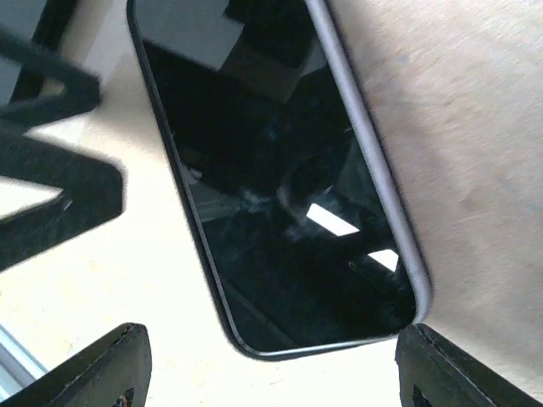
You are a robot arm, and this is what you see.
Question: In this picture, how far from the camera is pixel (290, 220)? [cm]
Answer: Close to 13cm.

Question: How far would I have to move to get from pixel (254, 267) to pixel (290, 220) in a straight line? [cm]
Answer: Looks like 2cm.

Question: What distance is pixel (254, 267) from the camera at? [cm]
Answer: Approximately 14cm.

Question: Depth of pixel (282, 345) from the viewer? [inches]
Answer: The camera is 5in from pixel (282, 345).

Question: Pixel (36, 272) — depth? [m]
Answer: About 0.21m.

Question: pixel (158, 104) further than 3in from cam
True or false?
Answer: True

